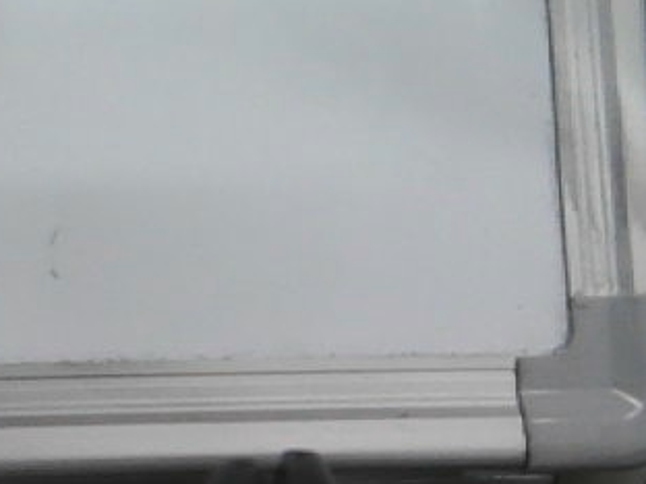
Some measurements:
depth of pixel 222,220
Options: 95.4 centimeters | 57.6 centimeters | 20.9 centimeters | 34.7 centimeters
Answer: 20.9 centimeters
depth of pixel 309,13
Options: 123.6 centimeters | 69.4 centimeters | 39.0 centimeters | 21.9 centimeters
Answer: 21.9 centimeters
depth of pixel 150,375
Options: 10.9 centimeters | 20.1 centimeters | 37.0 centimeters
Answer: 20.1 centimeters
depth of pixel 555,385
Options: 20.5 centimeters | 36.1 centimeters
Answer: 20.5 centimeters
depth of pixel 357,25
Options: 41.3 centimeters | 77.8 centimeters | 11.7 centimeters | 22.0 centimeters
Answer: 22.0 centimeters
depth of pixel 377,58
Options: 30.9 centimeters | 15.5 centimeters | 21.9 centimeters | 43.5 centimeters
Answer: 21.9 centimeters
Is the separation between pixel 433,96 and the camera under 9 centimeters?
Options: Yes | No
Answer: No
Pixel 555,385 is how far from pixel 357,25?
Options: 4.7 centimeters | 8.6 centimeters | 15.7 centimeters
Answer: 8.6 centimeters
